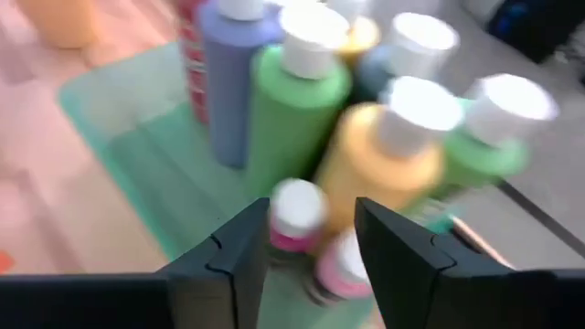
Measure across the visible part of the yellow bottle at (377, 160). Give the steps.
Actual size ~ 5.2 cm
Edges: (346, 112), (406, 205)
Size in the image = sqrt((406 - 346)**2 + (205 - 112)**2) = 111 px
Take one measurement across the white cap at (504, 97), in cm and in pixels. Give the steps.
Actual size ~ 3.1 cm
Edges: (496, 75), (519, 138)
Size in the image = sqrt((519 - 496)**2 + (138 - 75)**2) = 67 px
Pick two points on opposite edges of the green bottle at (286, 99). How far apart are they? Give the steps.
Actual size ~ 4.7 cm
Edges: (252, 97), (342, 103)
Size in the image = sqrt((342 - 252)**2 + (103 - 97)**2) = 90 px
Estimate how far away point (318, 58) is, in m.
0.130
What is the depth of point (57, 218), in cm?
22.1
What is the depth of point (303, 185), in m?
0.157
